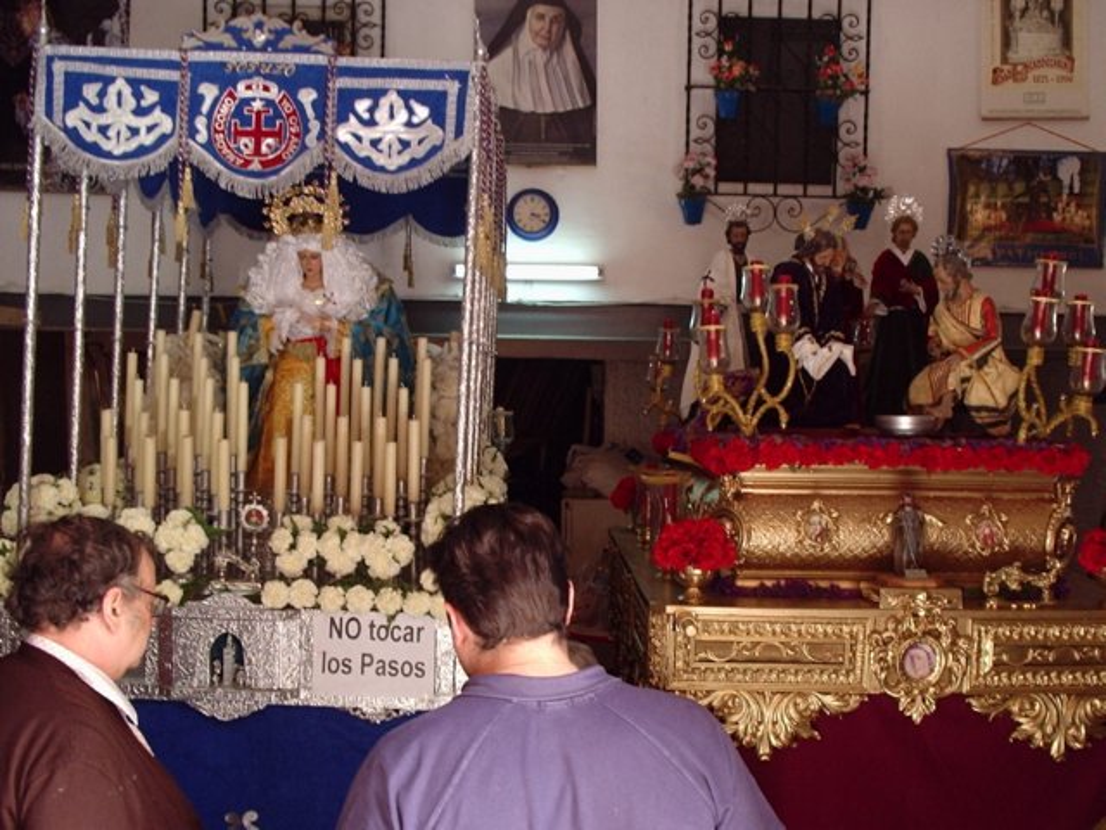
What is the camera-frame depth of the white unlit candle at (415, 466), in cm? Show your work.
Edge pixels: (415, 420), (413, 503)
Physical size across the line of sight: about 31.4 cm
Size in pixels = sqrt((415 - 413)^2 + (503 - 420)^2) = 83 px
Focal length: about 1430 px
Distance = focal length * physical size / size in pixels = 1430 * 31.4 / 83 = 541.0 cm
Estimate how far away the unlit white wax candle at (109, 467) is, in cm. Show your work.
Edge pixels: (109, 435), (109, 509)
Physical size across the line of sight: about 28.1 cm
Size in pixels = 509 - 435 = 74 px
Distance = focal length * physical size / size in pixels = 1430 * 28.1 / 74 = 543.0 cm
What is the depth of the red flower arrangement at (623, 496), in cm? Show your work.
Edge pixels: (628, 475), (628, 512)
Physical size across the line of sight: about 21.0 cm
Size in pixels = 512 - 475 = 37 px
Distance = focal length * physical size / size in pixels = 1430 * 21.0 / 37 = 811.6 cm
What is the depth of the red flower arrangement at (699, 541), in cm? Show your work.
Edge pixels: (652, 547), (736, 545)
Physical size across the line of sight: about 31.1 cm
Size in pixels = sqrt((736 - 652)^2 + (547 - 545)^2) = 84 px
Distance = focal length * physical size / size in pixels = 1430 * 31.1 / 84 = 529.4 cm
